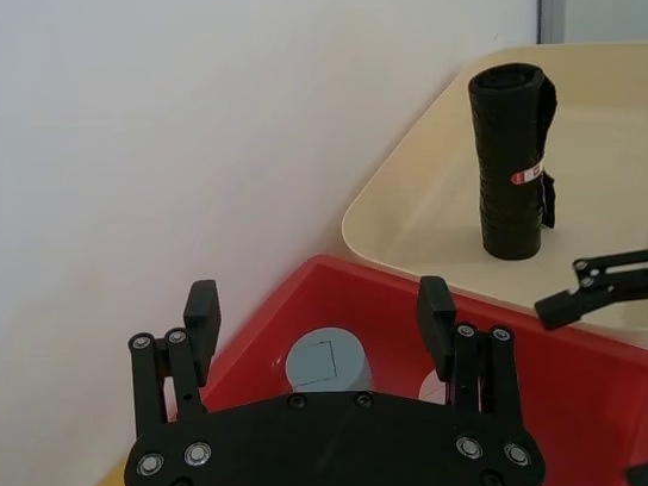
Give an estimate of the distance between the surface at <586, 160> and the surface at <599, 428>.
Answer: 30.2 cm
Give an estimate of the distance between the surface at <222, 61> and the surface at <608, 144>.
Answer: 41.8 cm
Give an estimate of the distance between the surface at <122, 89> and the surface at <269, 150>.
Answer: 11.5 cm
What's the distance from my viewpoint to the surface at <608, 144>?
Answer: 49.7 cm
